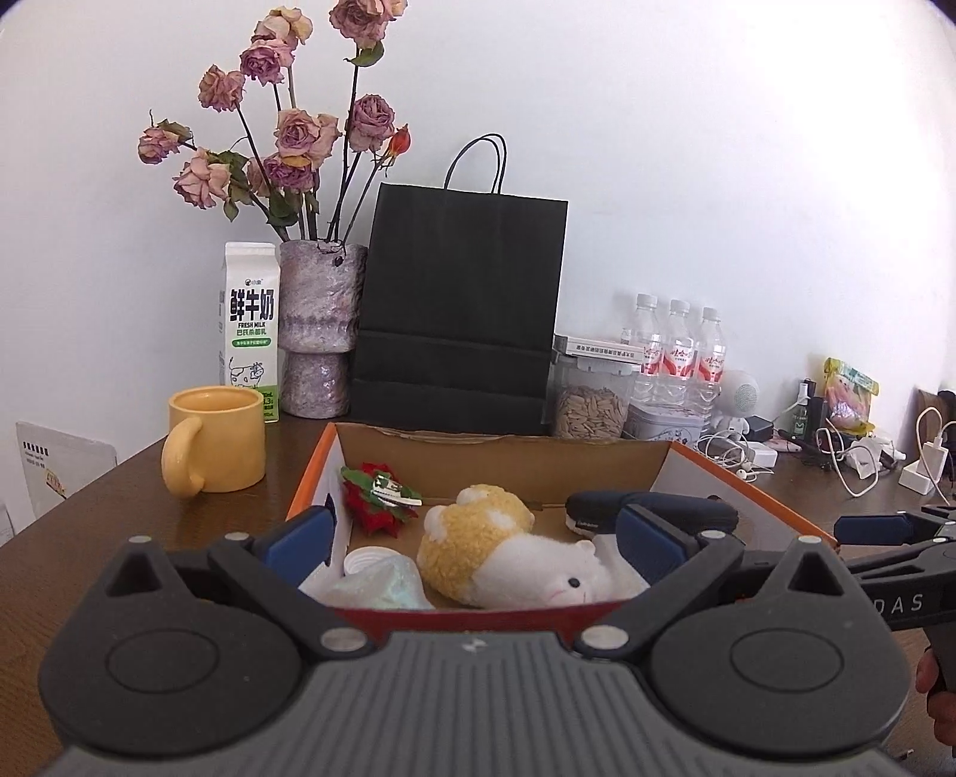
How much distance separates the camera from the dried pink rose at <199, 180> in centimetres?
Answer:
39.6
